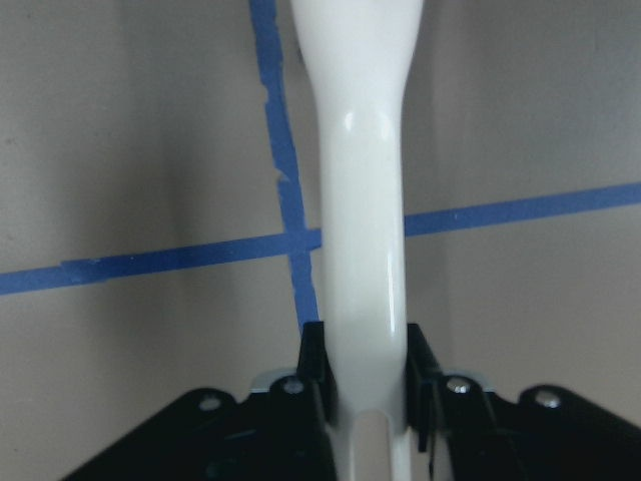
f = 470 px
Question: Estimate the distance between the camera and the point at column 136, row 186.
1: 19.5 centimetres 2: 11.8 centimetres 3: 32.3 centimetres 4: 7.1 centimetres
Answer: 1

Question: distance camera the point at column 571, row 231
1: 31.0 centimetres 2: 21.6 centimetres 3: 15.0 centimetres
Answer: 2

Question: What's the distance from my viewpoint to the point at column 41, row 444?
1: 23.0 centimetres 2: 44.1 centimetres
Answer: 1

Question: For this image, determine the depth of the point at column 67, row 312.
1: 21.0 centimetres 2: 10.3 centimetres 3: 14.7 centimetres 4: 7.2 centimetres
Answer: 1

